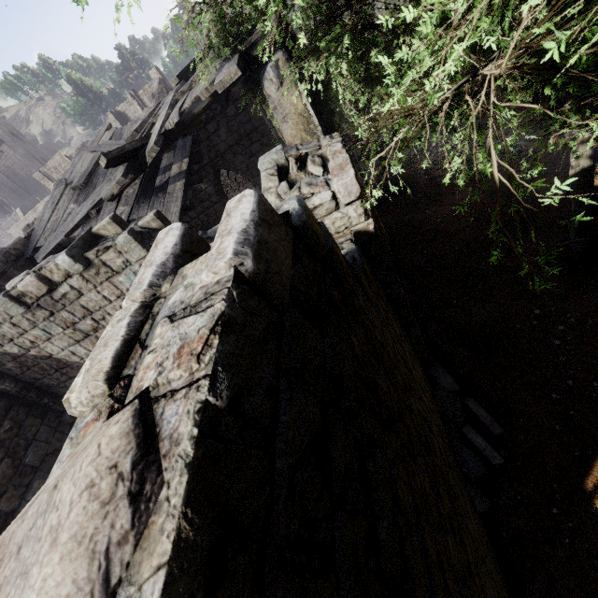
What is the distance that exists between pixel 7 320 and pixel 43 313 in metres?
0.89

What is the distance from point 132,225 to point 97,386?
5.01m

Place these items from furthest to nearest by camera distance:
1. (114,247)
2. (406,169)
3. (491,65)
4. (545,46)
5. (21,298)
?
(406,169)
(21,298)
(114,247)
(491,65)
(545,46)

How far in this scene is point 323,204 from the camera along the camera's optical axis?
13.3ft

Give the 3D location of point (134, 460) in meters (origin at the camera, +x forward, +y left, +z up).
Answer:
(0.74, 0.41, -0.40)

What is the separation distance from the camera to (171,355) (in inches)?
40.3

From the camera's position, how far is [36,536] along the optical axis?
0.68 metres

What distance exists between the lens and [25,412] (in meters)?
8.00

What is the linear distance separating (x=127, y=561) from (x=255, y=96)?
352 inches

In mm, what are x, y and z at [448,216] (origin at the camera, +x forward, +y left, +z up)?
(11812, -5925, 3267)

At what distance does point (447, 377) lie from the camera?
7090 millimetres

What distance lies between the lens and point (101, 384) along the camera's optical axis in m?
1.09

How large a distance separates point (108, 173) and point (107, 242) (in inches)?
283

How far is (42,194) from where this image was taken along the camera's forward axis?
180ft

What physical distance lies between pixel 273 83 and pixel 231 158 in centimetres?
834

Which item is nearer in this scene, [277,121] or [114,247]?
[114,247]

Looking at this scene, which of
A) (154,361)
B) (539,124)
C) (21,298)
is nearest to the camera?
(154,361)

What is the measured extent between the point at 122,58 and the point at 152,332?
108 m

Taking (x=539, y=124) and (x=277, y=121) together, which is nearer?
(x=277, y=121)

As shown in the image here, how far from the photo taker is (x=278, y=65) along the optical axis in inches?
220

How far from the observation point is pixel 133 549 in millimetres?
620

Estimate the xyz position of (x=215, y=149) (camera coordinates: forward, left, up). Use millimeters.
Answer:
(12922, 3614, 6441)

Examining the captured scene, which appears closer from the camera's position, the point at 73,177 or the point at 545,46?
the point at 545,46
